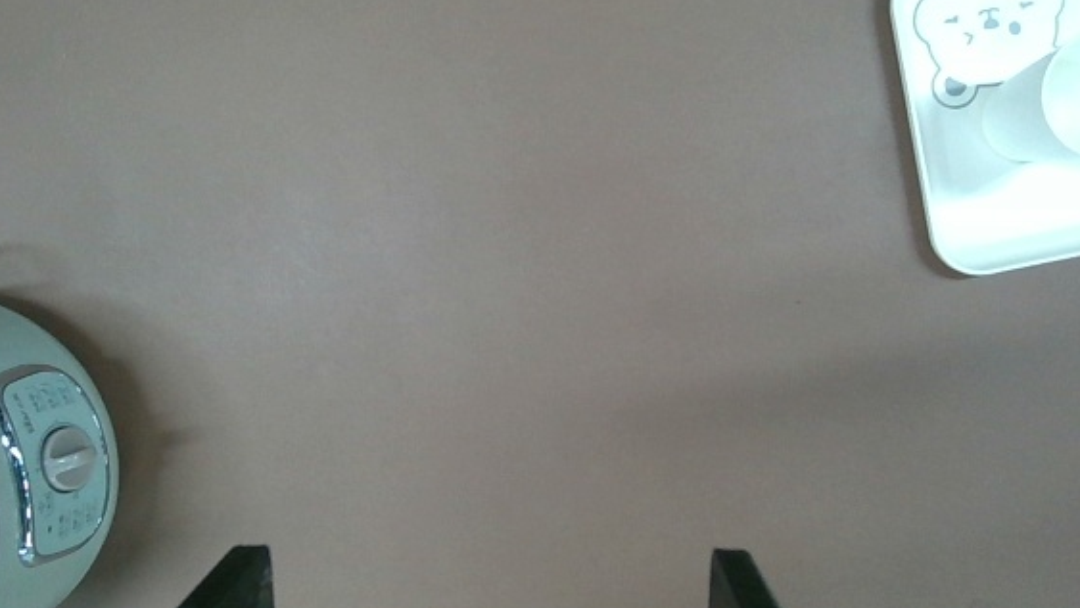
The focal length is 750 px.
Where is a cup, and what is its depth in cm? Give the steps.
Position in the image: (1075, 106)
Edges: (1063, 46), (1063, 160)
Span in the image = 160 - 46 = 114 px
True span: about 6.6 cm
Depth = focal length * true span / span in the image = 750 * 6.6 / 114 = 43.4 cm
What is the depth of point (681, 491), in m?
0.535
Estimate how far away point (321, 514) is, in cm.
54.5
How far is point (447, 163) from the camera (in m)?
0.527
